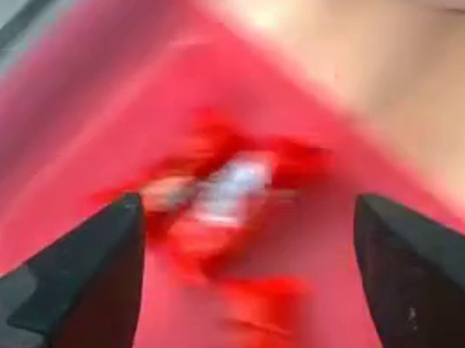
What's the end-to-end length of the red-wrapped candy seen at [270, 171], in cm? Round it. Looks like 8cm.
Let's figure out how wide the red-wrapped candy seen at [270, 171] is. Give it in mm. Roughly 33mm.
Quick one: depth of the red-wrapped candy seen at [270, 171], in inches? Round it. The depth is 10in.
